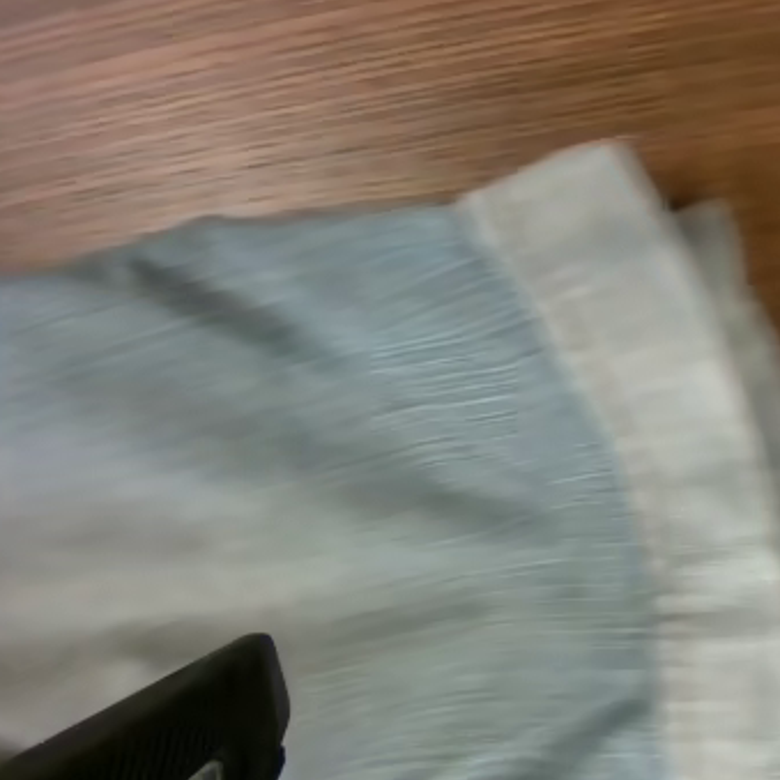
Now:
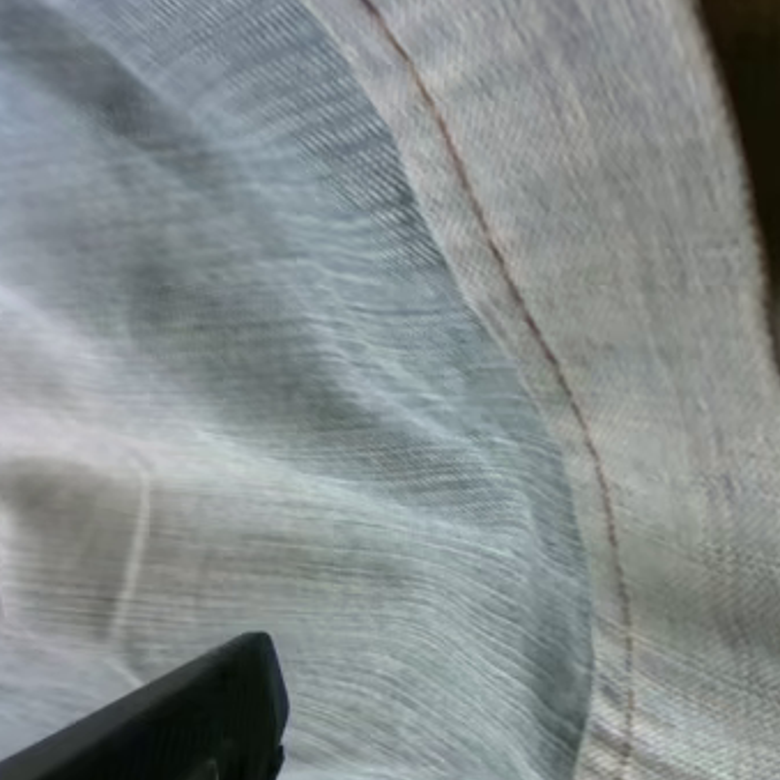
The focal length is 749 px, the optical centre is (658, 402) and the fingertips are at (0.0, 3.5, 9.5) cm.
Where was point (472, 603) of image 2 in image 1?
[541, 602]
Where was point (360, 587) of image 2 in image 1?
[435, 627]
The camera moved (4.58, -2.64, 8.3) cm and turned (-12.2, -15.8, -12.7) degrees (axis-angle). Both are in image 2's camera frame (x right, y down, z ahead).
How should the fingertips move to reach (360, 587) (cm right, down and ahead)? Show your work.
In image 1: (435, 627)
Lens distortion: small
Corrected for the turn = (435, 627) rotated by (12.2, 15.8, 12.7) degrees = (628, 427)
Shift in x = 628 - 360 = 268 px
Pixels from centre = 628 - 658 = -30 px
Depth = (focal length * move right - pixels from centre * move ahead) / shift = (749 * 4.58 - (-30) * 8.3) / 268 = (3430.42 - (-249)) / 268 = 3679.42 / 268 = 13.7 cm
Right of the camera = (x - centre x) * depth / focal length = (360 - 658) * 13.7 / 749 = -5.5 cm
Down from the camera = (y - centre y) * depth / focal length = (587 - 402) * 13.7 / 749 = 3.4 cm
From the fingertips = (right, down, depth) - fingertips = (-5.5, 3.4, 13.7) - (0.0, 3.5, 9.5) = (-5.5, -0.1, 4.2) cm
Would closing now pinch that exact spot? no
